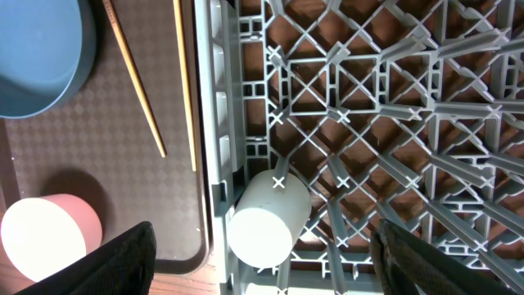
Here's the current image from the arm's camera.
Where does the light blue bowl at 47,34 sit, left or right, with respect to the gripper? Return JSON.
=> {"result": "left"}
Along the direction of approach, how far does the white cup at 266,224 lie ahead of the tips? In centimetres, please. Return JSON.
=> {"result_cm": 10.8}
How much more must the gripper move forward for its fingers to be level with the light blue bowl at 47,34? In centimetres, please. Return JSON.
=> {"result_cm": 28.1}
